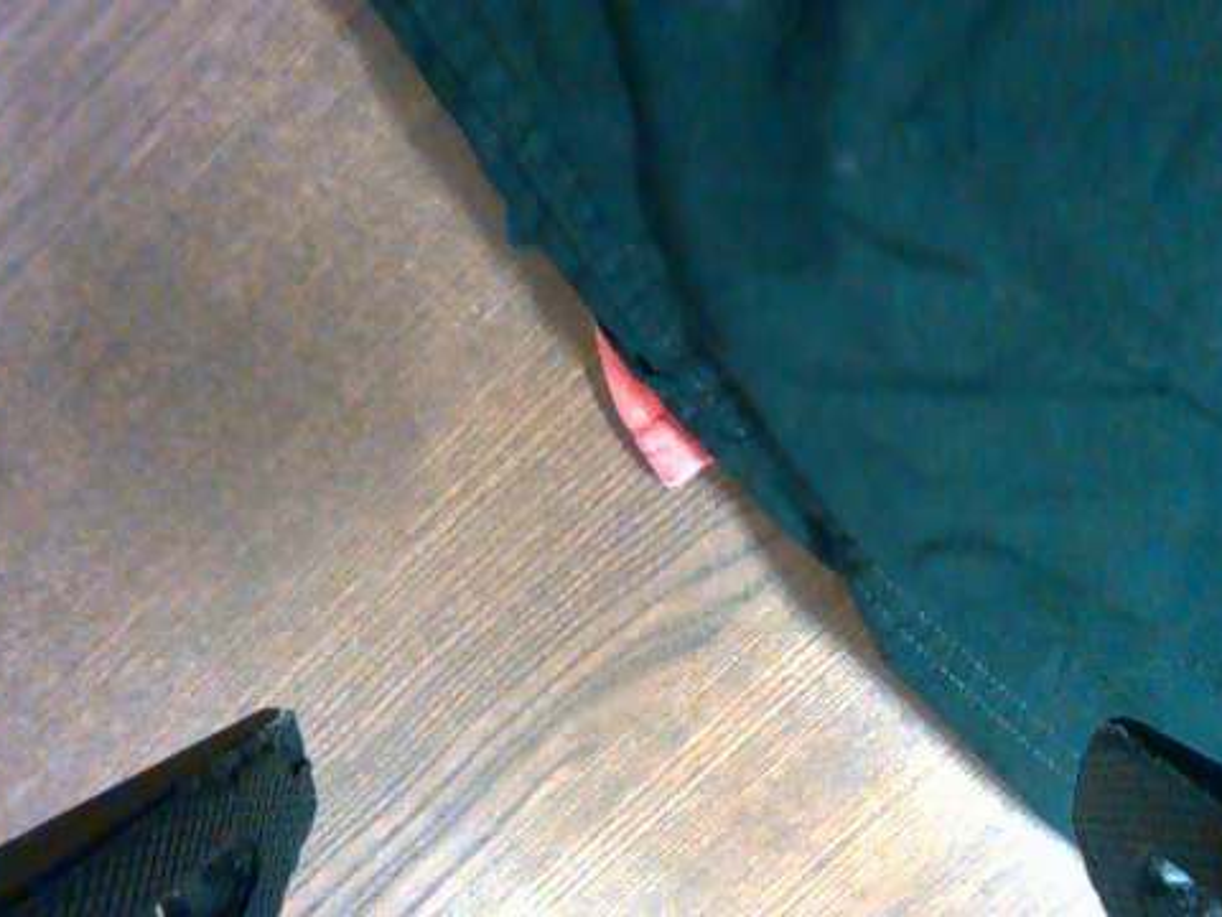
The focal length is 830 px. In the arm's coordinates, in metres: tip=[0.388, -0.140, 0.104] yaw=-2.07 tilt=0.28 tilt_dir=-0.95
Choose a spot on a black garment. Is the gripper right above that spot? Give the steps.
Black garment: at (1042, 266)
Where the gripper would land: (639, 515)
Gap right in the image ≈ 0.099 m
Gap up in the image ≈ 0.061 m
Image right, in the arm's axes = (cos(yaw), sin(yaw)) = (cos(-2.07), sin(-2.07)) = (-0.479, -0.878)
Image up, in the arm's axes = (-sin(yaw), cos(yaw)) = (0.878, -0.479)
Move = gap right · image right + gap up · image up = 0.099 · (-0.479, -0.878) + 0.061 · (0.878, -0.479) = (0.006, -0.116) m
Target = tip + move = (0.388, -0.140) + (0.006, -0.116) = (0.394, -0.256) m
Length of the move = √(0.006² + (-0.116)²) = 0.116 m
Lined up (within 0.02 m)? 0.116 ≥ 0.02, so no
